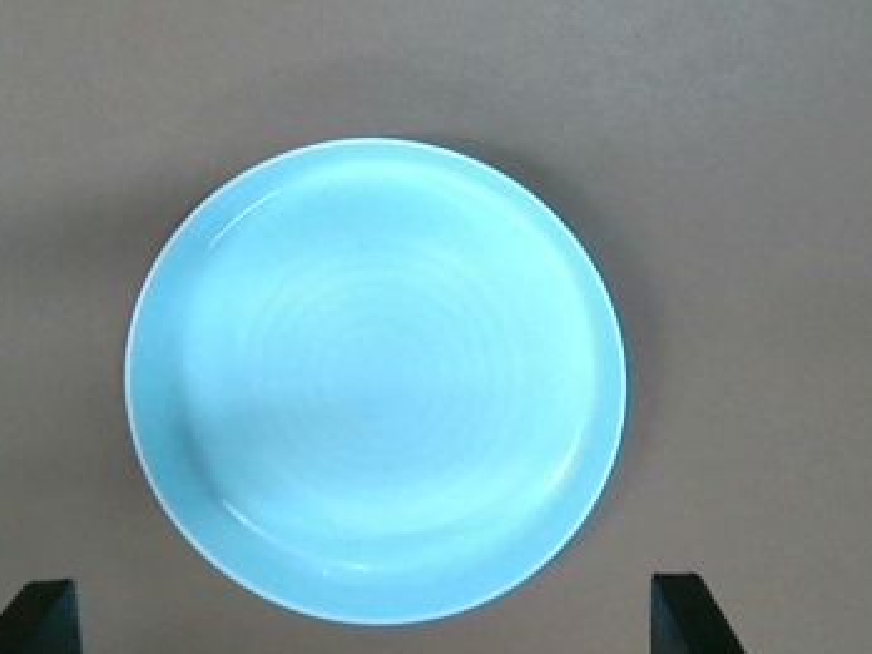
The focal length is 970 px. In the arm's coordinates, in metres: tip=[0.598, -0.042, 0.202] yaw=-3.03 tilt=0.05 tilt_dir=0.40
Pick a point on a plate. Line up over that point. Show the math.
Plate: pixel (377, 369)
Where the gripper would land: (422, 324)
Gap right in the image: about -0.018 m
Gap up in the image: about -0.018 m
Image right, in the arm's axes = (cos(yaw), sin(yaw)) = (cos(-3.03), sin(-3.03)) = (-0.994, -0.111)
Image up, in the arm's axes = (-sin(yaw), cos(yaw)) = (0.111, -0.994)
Move = gap right * image right + gap up * image up = -0.018 * (-0.994, -0.111) + (-0.018) * (0.111, -0.994) = (0.016, 0.020) m
Target = tip + move = (0.598, -0.042) + (0.016, 0.020) = (0.614, -0.022) m
Distance to move = sqrt(0.016^2 + 0.020^2) = 0.026 m
Lined up before the move (within 0.02 m)? 0.026 >= 0.02, so no
